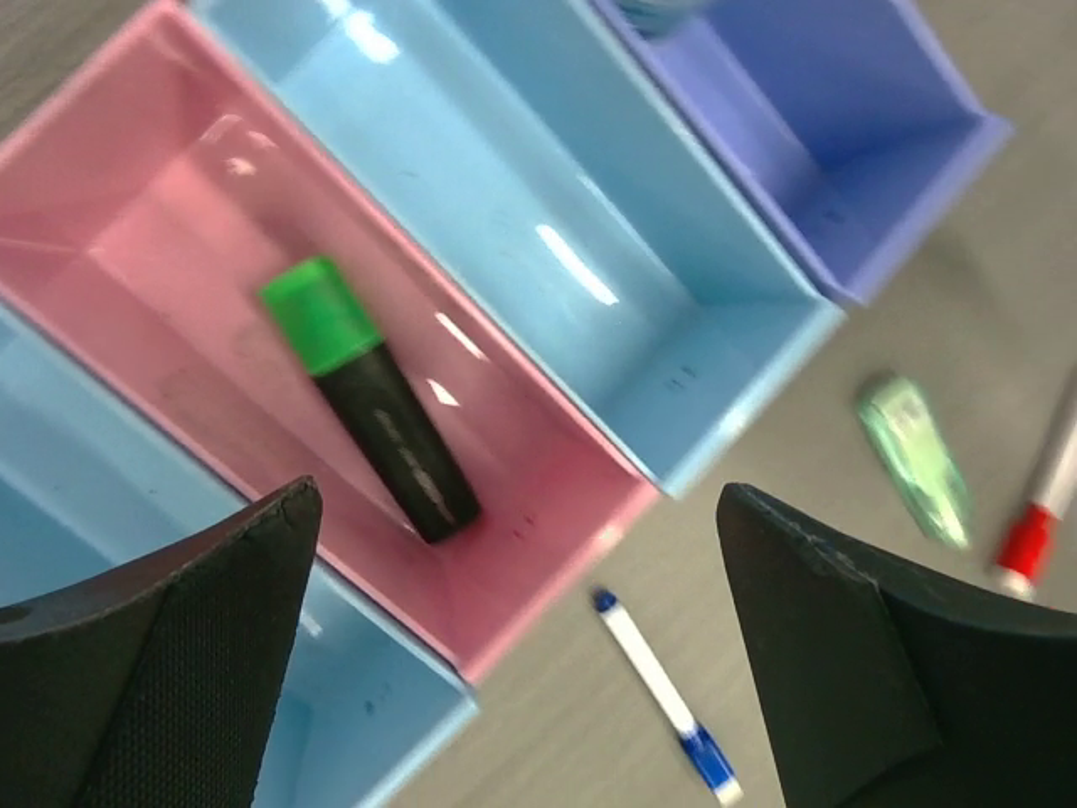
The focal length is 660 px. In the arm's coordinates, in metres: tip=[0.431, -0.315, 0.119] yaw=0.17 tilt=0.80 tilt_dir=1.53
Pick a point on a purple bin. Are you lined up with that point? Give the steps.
Purple bin: at (832, 105)
Going straight down, the gripper lands at: (471, 431)
Gap right in the image ≈ 0.128 m
Gap up in the image ≈ 0.118 m
Image right, in the arm's axes = (cos(yaw), sin(yaw)) = (cos(0.17), sin(0.17)) = (0.986, 0.169)
Image up, in the arm's axes = (-sin(yaw), cos(yaw)) = (-0.169, 0.986)
Move = gap right × image right + gap up × image up = 0.128 × (0.986, 0.169) + 0.118 × (-0.169, 0.986) = (0.106, 0.138) m
Goal = tip + move = (0.431, -0.315) + (0.106, 0.138) = (0.537, -0.177) m
Length of the move = √(0.106² + 0.138²) = 0.174 m
Lined up (within 0.02 m)? 0.174 ≥ 0.02, so no
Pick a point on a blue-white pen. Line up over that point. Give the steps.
Blue-white pen: at (697, 741)
Going straight down, the gripper lands at: (471, 431)
Gap right in the image ≈ 0.094 m
Gap up in the image ≈ -0.136 m
Image right, in the arm's axes = (cos(yaw), sin(yaw)) = (cos(0.17), sin(0.17)) = (0.986, 0.169)
Image up, in the arm's axes = (-sin(yaw), cos(yaw)) = (-0.169, 0.986)
Move = gap right × image right + gap up × image up = 0.094 × (0.986, 0.169) + (-0.136) × (-0.169, 0.986) = (0.116, -0.118) m
Goal = tip + move = (0.431, -0.315) + (0.116, -0.118) = (0.547, -0.433) m
Length of the move = √(0.116² + (-0.118)²) = 0.165 m
Lined up to begin with (within 0.02 m)? 0.165 ≥ 0.02, so no
